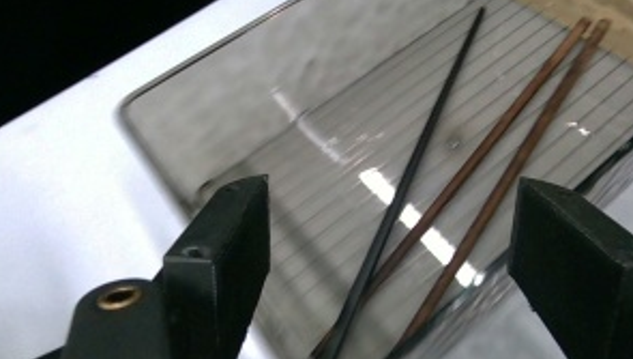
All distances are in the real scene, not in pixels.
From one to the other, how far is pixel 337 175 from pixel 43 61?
0.889 ft

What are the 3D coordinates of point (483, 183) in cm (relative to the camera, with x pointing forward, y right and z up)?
(23.3, 8.5, -0.2)

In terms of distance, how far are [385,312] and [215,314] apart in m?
0.153

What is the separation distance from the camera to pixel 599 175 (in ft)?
0.479

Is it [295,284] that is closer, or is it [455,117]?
[295,284]

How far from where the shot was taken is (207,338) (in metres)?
0.072

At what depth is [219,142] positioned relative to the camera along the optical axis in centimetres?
25.5

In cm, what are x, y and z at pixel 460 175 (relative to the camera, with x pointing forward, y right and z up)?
(23.6, 7.4, 0.2)

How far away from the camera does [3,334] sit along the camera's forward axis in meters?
0.245

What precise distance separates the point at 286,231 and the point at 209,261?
0.571ft

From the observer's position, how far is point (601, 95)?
9.71 inches

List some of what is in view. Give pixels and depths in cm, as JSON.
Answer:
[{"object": "thin black chopstick", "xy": [404, 185], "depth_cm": 23.8}]

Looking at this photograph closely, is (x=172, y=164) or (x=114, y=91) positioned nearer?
(x=172, y=164)

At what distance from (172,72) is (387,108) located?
12.0 cm

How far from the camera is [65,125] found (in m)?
0.315

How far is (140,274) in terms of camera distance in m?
0.246

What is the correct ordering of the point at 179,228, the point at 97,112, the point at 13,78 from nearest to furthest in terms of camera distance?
the point at 179,228 < the point at 97,112 < the point at 13,78

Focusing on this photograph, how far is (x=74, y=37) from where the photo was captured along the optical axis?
1.242 feet
